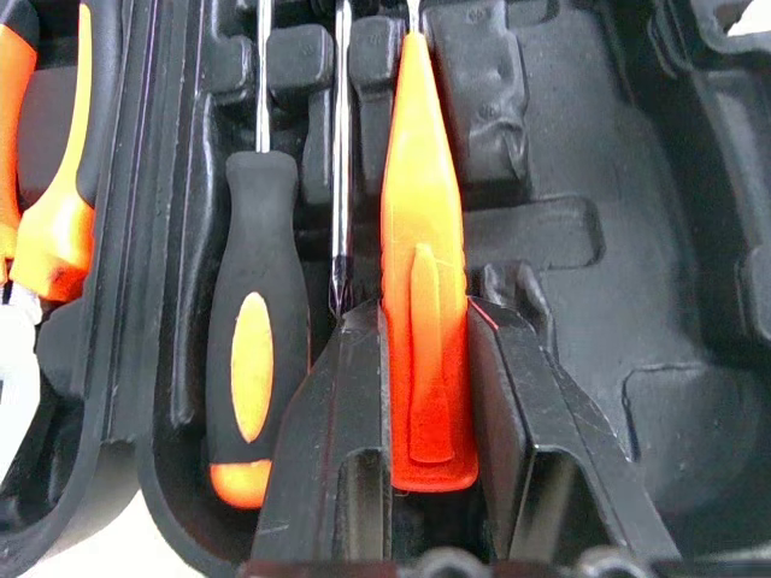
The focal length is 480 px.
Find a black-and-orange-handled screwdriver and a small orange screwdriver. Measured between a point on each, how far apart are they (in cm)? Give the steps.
Black-and-orange-handled screwdriver: pixel (258, 325), depth ≈ 10.2 cm
Small orange screwdriver: pixel (422, 217), depth ≈ 9.2 cm
Difference in the image plane ≈ 4.1 cm
Depth difference = 10.2 - 9.2 = 1.0 cm
Total distance = √(difference in the image plane² + depth difference²) = √(4.1² + 1.0²) = 4.2 cm
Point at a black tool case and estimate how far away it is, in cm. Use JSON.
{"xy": [608, 121], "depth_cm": 12.3}
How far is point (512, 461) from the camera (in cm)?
6.3
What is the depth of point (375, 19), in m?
0.122
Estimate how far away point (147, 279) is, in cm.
10.6
